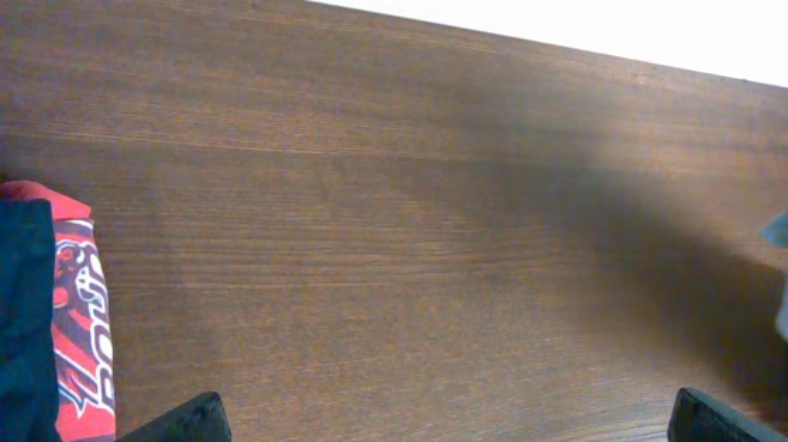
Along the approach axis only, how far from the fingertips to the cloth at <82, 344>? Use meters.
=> About 0.118 meters along the axis.
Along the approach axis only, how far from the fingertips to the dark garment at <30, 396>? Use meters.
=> About 0.076 meters along the axis.
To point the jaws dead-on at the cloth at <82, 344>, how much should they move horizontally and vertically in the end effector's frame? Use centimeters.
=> Shift 19.0 centimeters left and 7.2 centimeters down.
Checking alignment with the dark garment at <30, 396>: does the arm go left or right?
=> My answer: left.
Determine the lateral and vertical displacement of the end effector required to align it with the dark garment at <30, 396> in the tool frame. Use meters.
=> Go 0.180 meters left and 0.068 meters down.
